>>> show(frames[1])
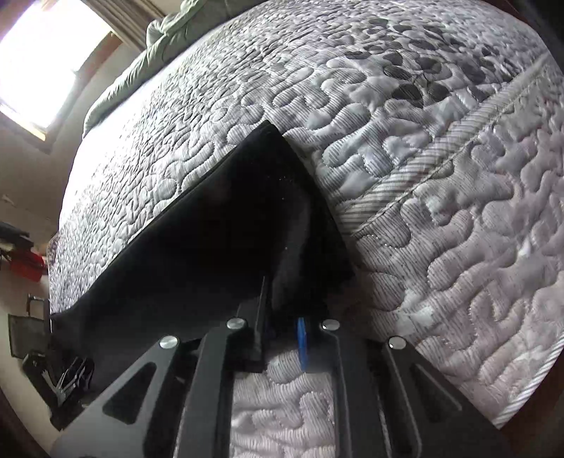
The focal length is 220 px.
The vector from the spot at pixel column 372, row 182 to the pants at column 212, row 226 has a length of 10.1 centimeters.
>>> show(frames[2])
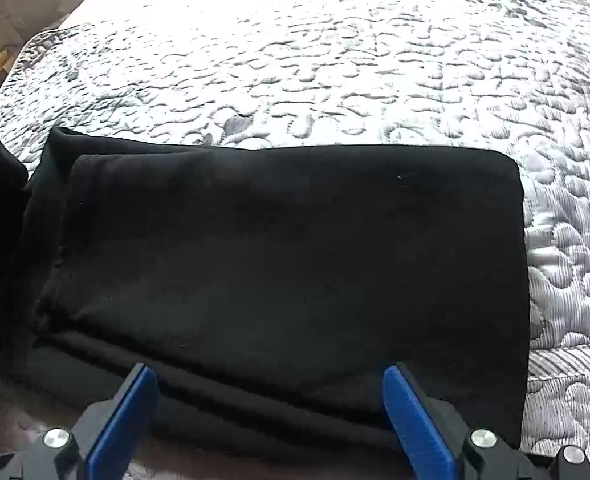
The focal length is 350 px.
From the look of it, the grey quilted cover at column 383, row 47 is 27.9 centimeters from the camera.
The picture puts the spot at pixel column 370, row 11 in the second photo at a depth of 32.3 centimeters.
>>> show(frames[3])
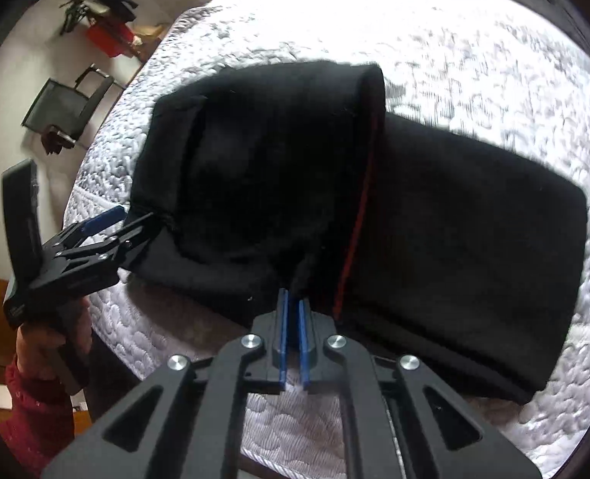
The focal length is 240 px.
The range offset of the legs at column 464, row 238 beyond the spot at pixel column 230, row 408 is 6.0 centimeters.
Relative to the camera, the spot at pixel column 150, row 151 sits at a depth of 16.5 centimeters.
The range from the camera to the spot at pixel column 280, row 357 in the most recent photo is 7.3 centimeters.
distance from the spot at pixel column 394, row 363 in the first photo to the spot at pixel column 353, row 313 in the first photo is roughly 4.3 centimeters
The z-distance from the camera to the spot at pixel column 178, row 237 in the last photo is 15.9 centimeters.
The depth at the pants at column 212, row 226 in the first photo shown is 13.5 centimeters.
